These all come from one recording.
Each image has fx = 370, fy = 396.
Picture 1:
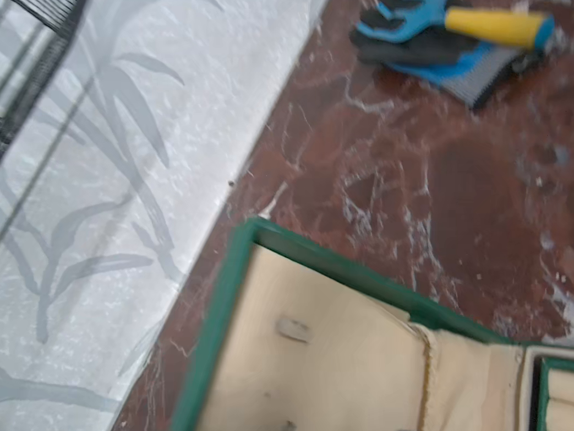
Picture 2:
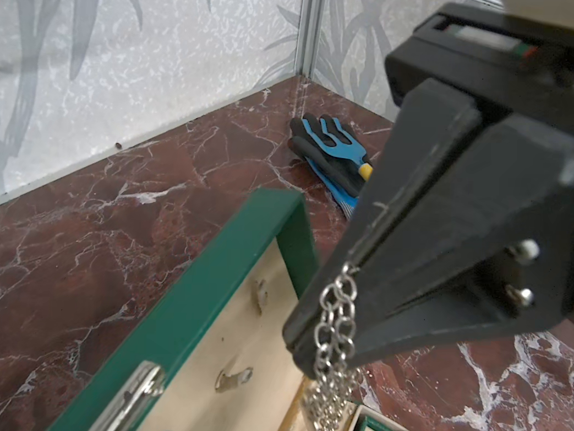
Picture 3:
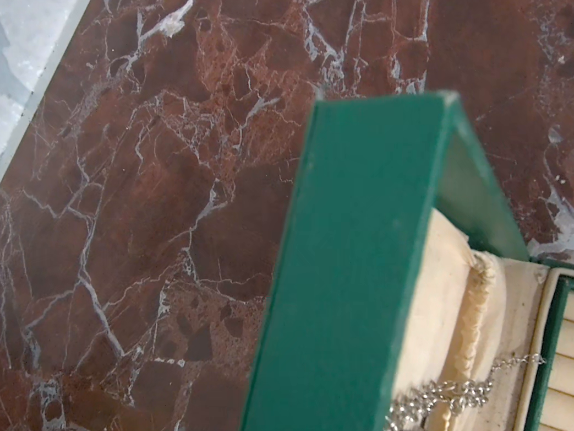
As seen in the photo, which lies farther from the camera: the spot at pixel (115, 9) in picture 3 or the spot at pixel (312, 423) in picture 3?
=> the spot at pixel (115, 9) in picture 3
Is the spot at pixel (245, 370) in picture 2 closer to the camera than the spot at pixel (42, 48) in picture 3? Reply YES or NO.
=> YES
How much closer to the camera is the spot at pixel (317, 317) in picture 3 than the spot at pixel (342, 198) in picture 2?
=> 44.2 cm
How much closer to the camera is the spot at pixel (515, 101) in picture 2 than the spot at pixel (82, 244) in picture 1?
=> 40.7 cm
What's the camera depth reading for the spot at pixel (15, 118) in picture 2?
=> 44.8 cm
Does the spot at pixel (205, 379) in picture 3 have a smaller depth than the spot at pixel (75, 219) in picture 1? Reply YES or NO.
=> YES
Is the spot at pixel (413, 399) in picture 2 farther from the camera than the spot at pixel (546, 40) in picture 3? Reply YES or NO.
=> YES
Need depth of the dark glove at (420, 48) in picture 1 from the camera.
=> 42.5 cm
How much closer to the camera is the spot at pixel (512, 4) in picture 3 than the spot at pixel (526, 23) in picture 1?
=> 7.2 cm
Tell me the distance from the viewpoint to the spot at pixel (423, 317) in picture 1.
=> 20.6 cm
